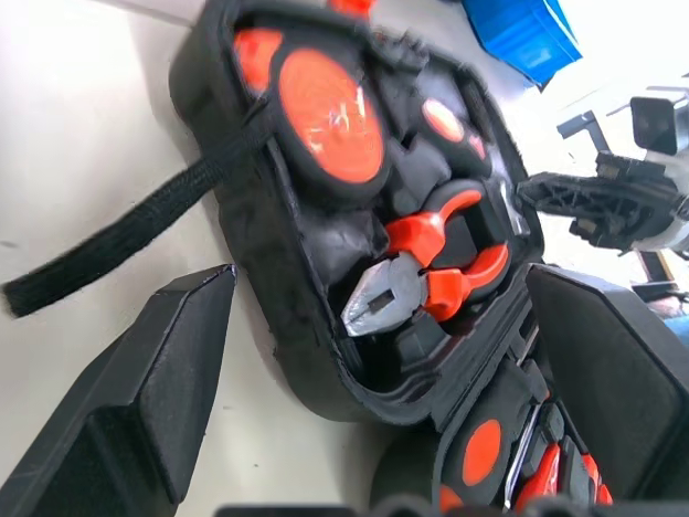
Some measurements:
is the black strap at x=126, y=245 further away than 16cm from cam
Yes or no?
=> No
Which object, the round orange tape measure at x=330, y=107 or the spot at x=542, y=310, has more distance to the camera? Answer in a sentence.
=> Between the round orange tape measure at x=330, y=107 and the spot at x=542, y=310, the more distant from the lens is the round orange tape measure at x=330, y=107.
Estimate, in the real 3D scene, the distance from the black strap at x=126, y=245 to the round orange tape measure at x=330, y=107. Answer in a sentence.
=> Measured point to point, the black strap at x=126, y=245 and the round orange tape measure at x=330, y=107 are 8.2cm apart.
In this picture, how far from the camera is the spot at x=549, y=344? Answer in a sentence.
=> The picture puts the spot at x=549, y=344 at a depth of 9.3cm.
